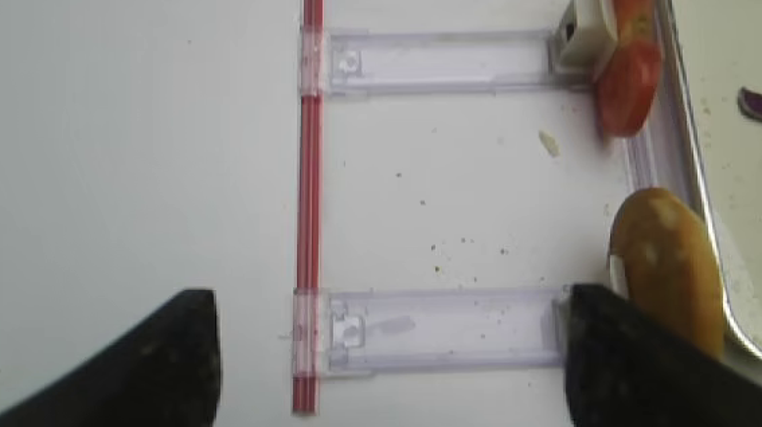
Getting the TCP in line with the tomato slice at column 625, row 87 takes 4.2 inches to the right and 0.0 inches up.
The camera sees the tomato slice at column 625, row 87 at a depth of 11.7 inches.
